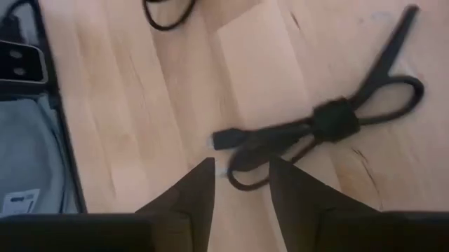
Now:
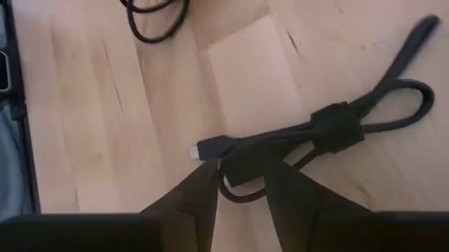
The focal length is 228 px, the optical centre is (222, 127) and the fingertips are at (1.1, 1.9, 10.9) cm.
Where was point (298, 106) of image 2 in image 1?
[303, 88]
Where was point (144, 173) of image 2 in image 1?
[167, 155]
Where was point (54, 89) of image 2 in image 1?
[83, 79]
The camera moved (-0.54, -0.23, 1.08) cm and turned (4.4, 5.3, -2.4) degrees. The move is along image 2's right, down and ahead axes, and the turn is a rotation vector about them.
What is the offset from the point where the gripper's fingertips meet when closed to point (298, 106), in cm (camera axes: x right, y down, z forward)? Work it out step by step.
Match in image 1: (303, 88)
Lens distortion: small
Corrected for the turn = (303, 88) rotated by (-4.4, -5.3, 2.4) degrees = (280, 110)
Parallax in x = 280 - 298 = -18 px
Pixels from centre = 280 - 222 = 58 px
Depth = (focal length × move right - pixels from centre × move ahead) / parallax = (228 × (-0.54) - 58 × 1.08) / (-18) = (-123.12 - 62.64) / (-18) = -185.76 / (-18) = 10.3 cm
Right of the camera = (x - centre x) × depth / focal length = (298 - 222) × 10.3 / 228 = 3.4 cm
Down from the camera = (y - centre y) × depth / focal length = (106 - 127) × 10.3 / 228 = -0.9 cm
From the fingertips = (right, down, depth) - fingertips = (3.4, -0.9, 10.3) - (1.1, 1.9, 10.9) = (2.3, -2.8, -0.6) cm
Between the fingers? no
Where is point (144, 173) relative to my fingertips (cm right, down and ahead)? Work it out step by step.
Match in image 1: (167, 155)
Lens distortion: small
Corrected for the turn = (167, 155) rotated by (-4.4, -5.3, 2.4) degrees = (142, 171)
Parallax in x = 142 - 144 = -2 px, too small to triangulate
Depth by eye ≈ 15.2 cm
Right of the camera = (x - centre x) × depth / focal length = (144 - 222) × 15.2 / 228 = -5.2 cm
Down from the camera = (y - centre y) × depth / focal length = (173 - 127) × 15.2 / 228 = 3.1 cm
From the fingertips = (right, down, depth) - fingertips = (-5.2, 3.1, 15.2) - (1.1, 1.9, 10.9) = (-6.3, 1.2, 4.3) cm
Between the fingers? no
